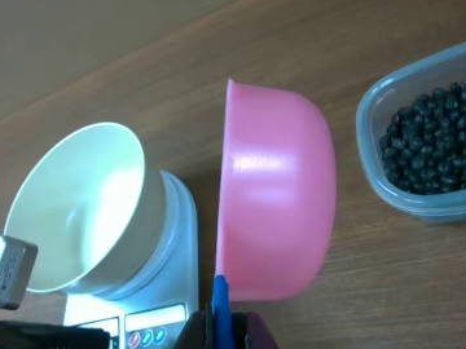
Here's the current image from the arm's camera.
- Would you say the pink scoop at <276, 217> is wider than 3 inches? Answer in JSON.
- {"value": false}
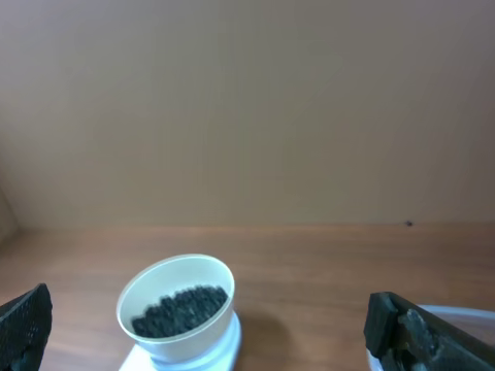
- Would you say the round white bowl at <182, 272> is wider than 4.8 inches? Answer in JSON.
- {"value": true}
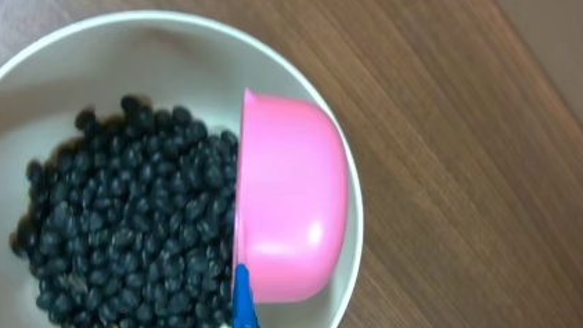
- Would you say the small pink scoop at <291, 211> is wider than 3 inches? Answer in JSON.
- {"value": false}
